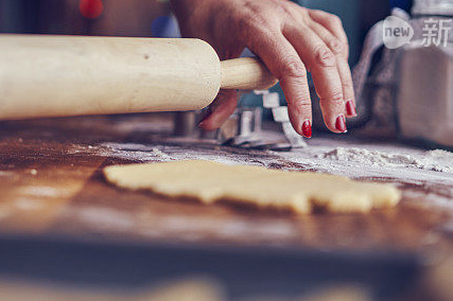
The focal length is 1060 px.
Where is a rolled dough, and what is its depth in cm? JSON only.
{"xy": [253, 186], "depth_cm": 84.1}
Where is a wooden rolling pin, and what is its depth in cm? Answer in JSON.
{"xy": [76, 75], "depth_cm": 88.0}
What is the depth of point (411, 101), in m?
1.155
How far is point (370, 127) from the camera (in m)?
1.221
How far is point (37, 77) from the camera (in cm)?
85.7
